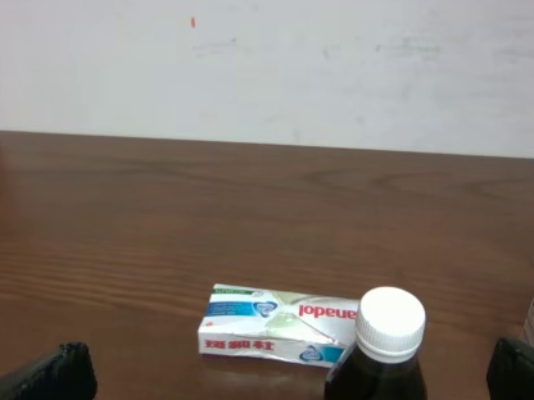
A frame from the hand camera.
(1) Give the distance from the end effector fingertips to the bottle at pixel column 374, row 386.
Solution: About 12 cm.
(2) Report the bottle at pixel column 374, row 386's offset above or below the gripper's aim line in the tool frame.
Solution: Down: 8 cm.
